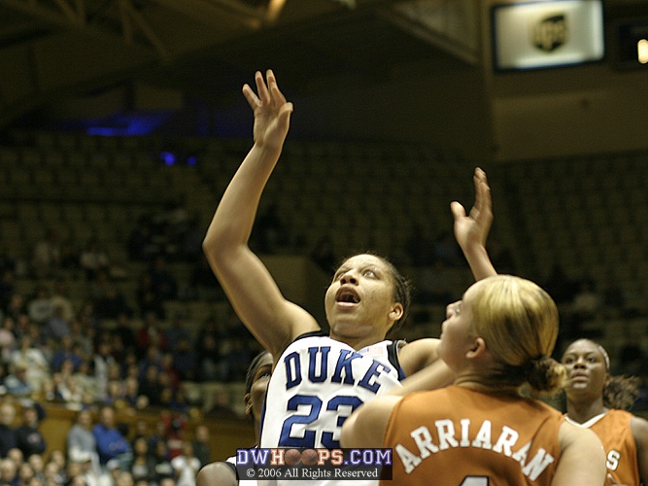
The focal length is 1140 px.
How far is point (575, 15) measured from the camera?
49.5 ft

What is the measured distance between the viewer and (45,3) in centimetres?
1773

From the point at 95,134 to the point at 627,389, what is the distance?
1684 centimetres

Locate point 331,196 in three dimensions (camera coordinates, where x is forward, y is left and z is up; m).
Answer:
(20.38, -0.14, 0.83)

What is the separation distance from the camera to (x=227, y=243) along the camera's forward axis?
3269mm

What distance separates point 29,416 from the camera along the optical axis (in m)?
11.2

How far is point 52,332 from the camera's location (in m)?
13.9

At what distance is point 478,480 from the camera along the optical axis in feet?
7.78

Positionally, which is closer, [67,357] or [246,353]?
[67,357]

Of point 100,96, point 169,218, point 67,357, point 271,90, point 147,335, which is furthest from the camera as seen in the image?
point 100,96

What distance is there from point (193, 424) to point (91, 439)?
1.70 metres

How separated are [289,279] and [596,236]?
5786 mm

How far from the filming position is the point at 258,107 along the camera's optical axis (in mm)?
3301

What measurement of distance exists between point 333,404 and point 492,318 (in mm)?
823

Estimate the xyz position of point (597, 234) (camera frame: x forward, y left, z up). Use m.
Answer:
(20.12, -4.84, 0.15)

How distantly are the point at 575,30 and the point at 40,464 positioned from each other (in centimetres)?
887

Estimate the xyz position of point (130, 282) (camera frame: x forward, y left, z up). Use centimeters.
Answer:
(1721, 293, -60)

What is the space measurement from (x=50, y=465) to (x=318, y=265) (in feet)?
26.9

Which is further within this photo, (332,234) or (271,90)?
(332,234)

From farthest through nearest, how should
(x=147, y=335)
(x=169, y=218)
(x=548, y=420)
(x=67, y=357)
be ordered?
(x=169, y=218), (x=147, y=335), (x=67, y=357), (x=548, y=420)

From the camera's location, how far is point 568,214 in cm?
2071

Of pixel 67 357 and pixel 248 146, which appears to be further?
pixel 248 146

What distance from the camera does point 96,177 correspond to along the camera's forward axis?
19594 mm
